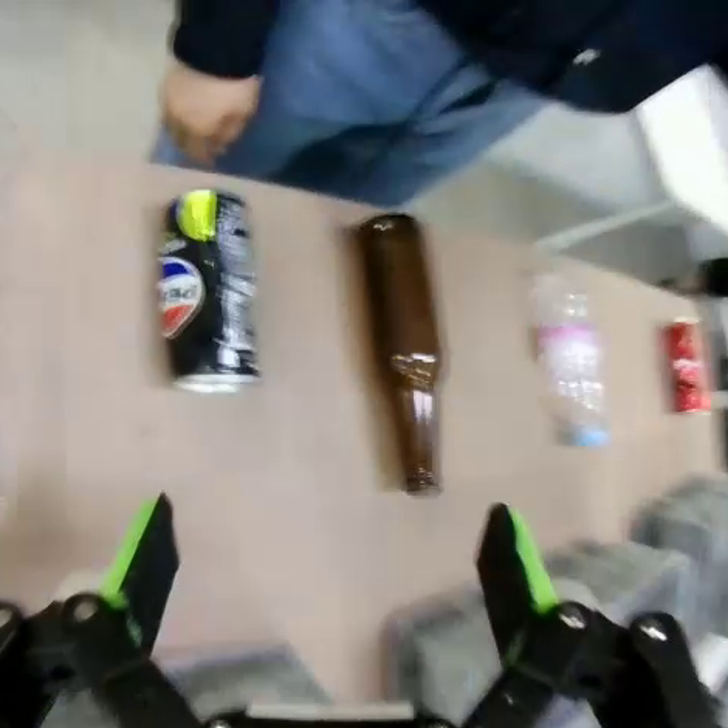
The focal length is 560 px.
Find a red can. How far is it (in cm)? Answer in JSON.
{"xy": [680, 367], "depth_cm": 61.7}
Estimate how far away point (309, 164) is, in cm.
58.9
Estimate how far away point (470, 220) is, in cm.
181.5
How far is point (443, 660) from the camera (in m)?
0.322
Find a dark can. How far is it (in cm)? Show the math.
Location: (209, 288)
Opposite edges: (157, 293), (254, 289)
Size in the image = √((254 - 157)² + (293 - 289)²) = 97 px
True size ≈ 5.7 cm
Depth = focal length × true size / size in the image = 560 × 5.7 / 97 = 32.9 cm
